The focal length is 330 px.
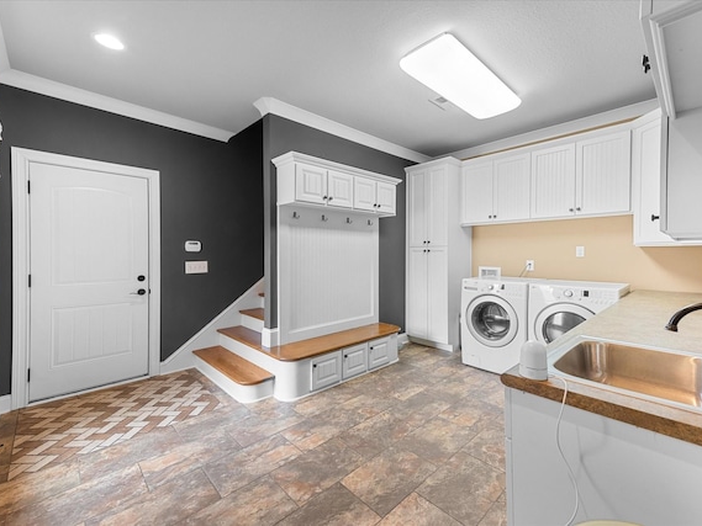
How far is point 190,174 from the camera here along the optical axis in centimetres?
363

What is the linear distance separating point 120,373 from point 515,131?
15.9ft

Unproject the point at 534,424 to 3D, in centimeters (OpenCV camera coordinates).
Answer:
(59, 52, 105)

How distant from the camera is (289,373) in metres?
2.78

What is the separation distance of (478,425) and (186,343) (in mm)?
2958

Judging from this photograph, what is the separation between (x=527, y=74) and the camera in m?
2.61

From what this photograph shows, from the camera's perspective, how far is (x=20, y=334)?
8.90 feet

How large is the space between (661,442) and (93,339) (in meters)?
3.87

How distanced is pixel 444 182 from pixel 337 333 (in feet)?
7.27

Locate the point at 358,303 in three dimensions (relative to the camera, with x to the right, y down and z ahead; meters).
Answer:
(0.09, 0.47, 3.80)

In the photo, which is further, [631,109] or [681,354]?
[631,109]

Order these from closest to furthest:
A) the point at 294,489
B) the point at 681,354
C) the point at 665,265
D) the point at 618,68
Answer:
the point at 681,354 → the point at 294,489 → the point at 618,68 → the point at 665,265

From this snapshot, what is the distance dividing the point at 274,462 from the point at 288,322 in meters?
1.35

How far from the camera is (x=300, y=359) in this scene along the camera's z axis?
279cm

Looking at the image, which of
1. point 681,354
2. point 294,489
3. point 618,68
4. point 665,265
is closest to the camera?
point 681,354

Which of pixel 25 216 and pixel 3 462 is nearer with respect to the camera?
pixel 3 462

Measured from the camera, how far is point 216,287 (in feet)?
12.6

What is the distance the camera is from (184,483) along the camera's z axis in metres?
1.82

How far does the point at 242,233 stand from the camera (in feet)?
13.4

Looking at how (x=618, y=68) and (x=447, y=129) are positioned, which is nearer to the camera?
(x=618, y=68)

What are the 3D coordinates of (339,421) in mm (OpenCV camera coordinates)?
(-77, 1169, 2436)

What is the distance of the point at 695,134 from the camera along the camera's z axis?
0.94 m

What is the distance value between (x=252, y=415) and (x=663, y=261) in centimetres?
391
